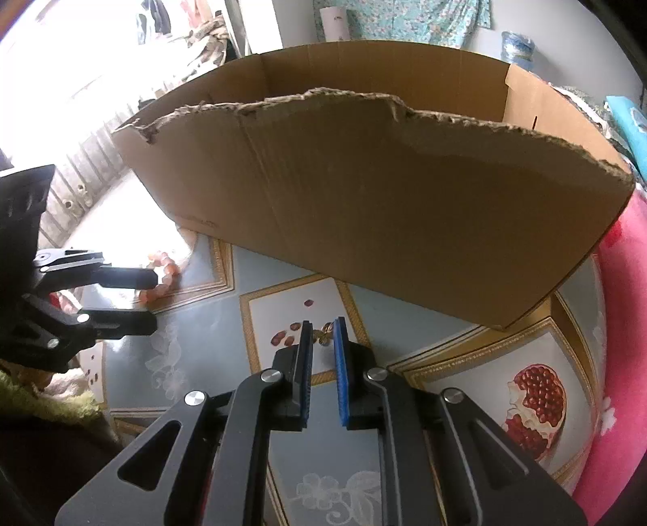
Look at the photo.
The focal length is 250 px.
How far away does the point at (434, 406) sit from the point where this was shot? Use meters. approximately 0.066 m
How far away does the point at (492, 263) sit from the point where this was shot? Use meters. approximately 0.081 m
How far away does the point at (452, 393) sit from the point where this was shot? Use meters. approximately 0.065 m
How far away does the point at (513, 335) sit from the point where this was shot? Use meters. approximately 0.111 m
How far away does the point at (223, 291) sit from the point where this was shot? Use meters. approximately 0.162 m
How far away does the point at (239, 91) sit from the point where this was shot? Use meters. approximately 0.228 m
